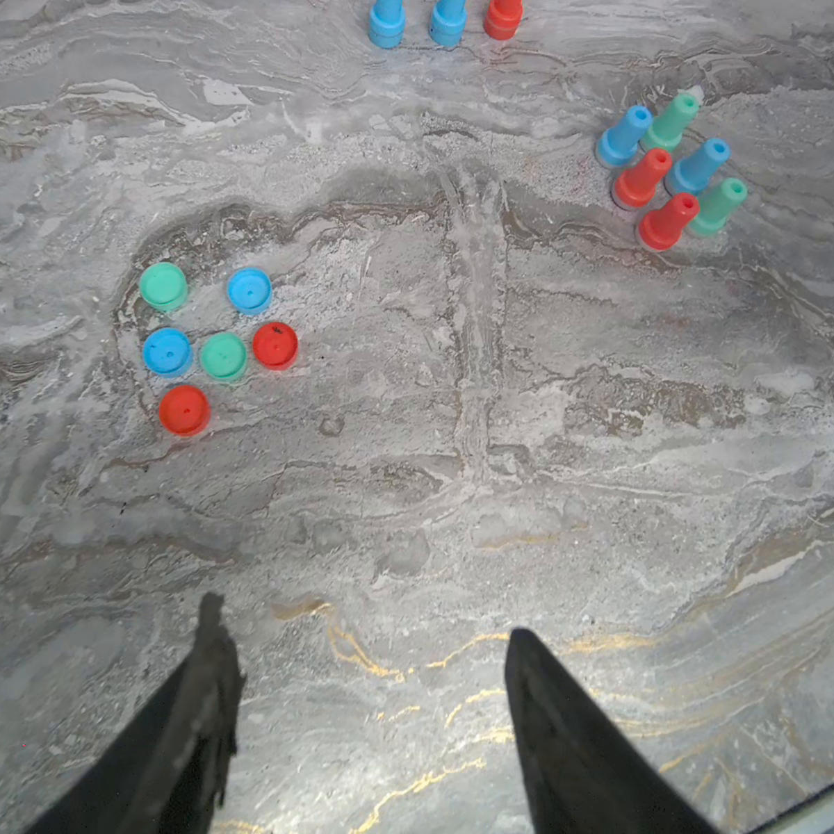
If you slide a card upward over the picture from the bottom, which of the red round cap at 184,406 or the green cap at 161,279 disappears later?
the green cap
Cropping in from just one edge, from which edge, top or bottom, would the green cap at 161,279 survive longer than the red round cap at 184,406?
bottom
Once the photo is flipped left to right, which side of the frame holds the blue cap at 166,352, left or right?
right
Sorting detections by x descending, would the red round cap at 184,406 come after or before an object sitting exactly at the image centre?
after
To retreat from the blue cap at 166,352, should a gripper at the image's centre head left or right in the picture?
right
